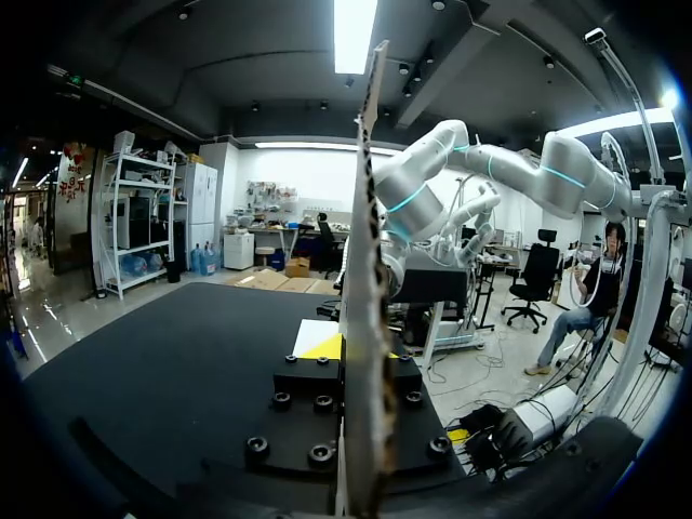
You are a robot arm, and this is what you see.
How far does the point at (x=236, y=136) lie from the point of view of this shot?
Roughly 4.18 metres

Give the depth of the point at (x=302, y=150) relative to the camera.
Roughly 4.73 metres

The point at (x=240, y=77) — depth?
Roughly 2.76 metres

